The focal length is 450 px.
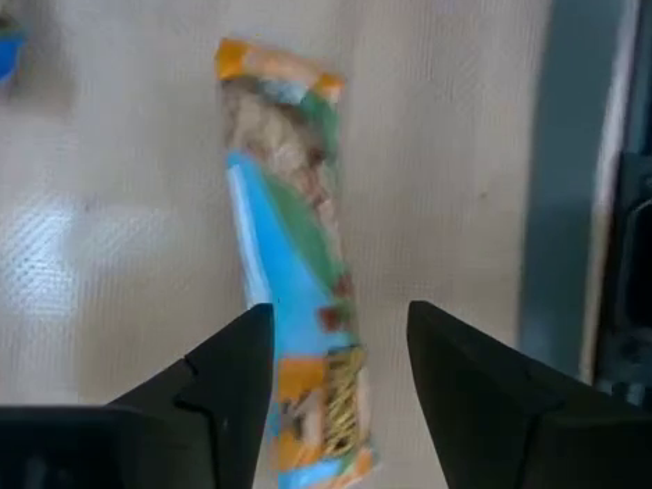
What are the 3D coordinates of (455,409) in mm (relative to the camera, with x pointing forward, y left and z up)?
(81, -23, -29)

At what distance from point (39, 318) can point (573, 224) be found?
178 millimetres

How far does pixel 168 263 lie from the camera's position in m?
0.14

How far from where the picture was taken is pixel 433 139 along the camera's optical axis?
152 mm

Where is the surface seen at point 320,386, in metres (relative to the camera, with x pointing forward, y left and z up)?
(0.122, 0.002, -0.039)

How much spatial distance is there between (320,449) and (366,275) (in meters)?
0.06

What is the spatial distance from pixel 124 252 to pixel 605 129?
16.9 cm

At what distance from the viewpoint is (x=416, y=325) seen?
10.0cm

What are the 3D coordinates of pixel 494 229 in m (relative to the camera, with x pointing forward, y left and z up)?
(0.158, -0.058, 0.005)

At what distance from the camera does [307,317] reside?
0.397 feet

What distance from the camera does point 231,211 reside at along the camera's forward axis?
14.0 centimetres

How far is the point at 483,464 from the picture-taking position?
2.87 inches

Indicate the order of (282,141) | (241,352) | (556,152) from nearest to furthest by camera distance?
(241,352) < (282,141) < (556,152)

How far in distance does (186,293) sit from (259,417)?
0.06 m

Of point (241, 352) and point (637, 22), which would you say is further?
point (637, 22)

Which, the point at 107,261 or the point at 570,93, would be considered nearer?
the point at 107,261

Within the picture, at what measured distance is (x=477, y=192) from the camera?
156 mm

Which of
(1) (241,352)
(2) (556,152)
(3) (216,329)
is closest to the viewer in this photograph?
(1) (241,352)

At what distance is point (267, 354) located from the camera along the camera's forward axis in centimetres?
9.1

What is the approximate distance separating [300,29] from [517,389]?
12.2cm

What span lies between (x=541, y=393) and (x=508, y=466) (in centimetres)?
1.2

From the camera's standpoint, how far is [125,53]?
13.1 cm

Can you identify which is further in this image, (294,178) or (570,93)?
(570,93)
